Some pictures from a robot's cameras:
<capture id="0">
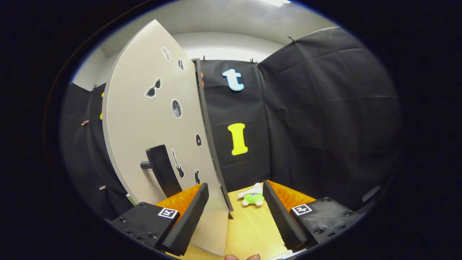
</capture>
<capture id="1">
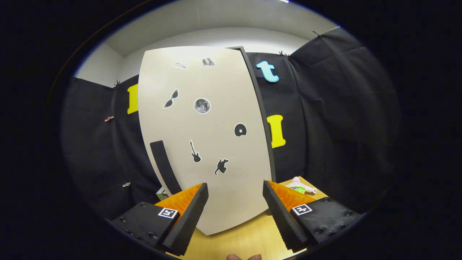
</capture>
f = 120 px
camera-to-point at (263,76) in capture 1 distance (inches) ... 37.1
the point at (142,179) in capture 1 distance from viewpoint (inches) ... 28.6
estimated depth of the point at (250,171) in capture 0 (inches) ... 46.0
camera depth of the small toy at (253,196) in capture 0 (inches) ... 24.3
